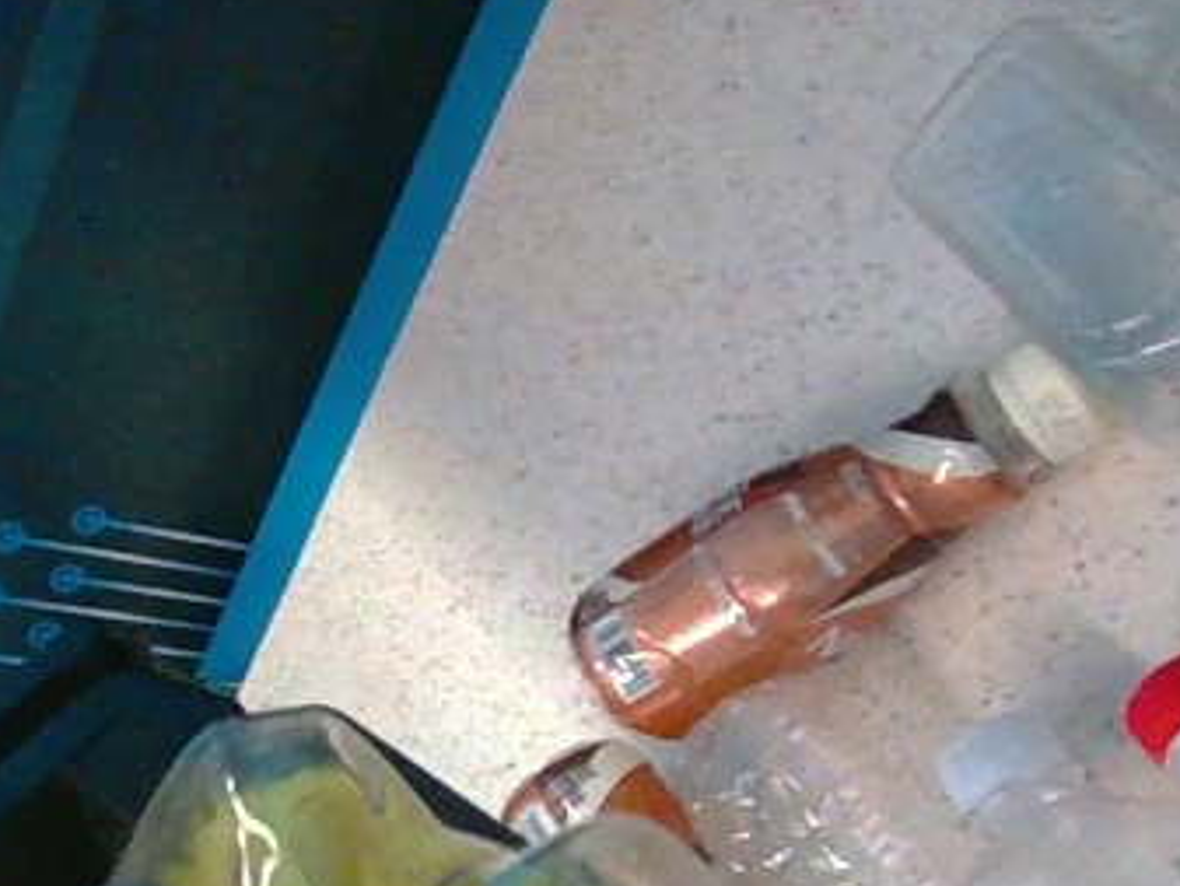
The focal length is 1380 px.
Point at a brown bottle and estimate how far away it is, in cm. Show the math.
Pixel: (807, 555)
Edge pixels: (788, 462), (887, 615)
Size in the image = √((887 - 788)² + (615 - 462)²) = 182 px
Actual size ≈ 5.2 cm
Depth = focal length × actual size / size in the image = 1380 × 5.2 / 182 = 39.4 cm
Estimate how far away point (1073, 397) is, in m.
0.35
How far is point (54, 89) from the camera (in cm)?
60.3
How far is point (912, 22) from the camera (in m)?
0.45
